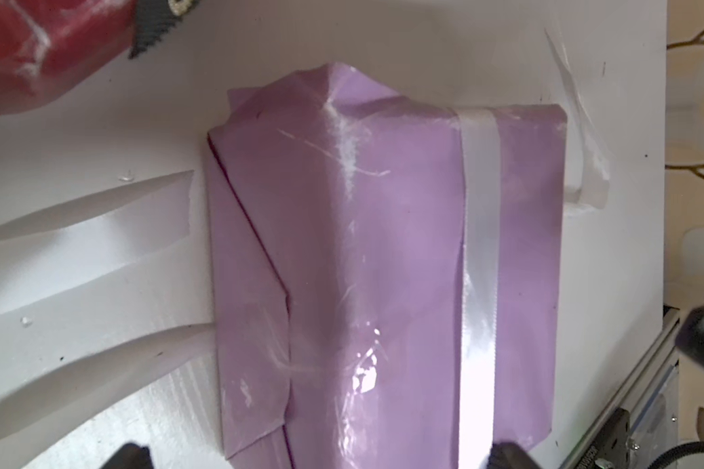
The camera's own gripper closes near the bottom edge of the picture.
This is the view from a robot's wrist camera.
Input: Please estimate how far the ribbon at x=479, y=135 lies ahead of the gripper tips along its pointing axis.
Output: 8.6 cm along the approach axis.
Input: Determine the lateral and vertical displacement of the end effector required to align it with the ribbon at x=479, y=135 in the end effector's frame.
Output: Move the gripper 5.4 cm right and 3.9 cm up.
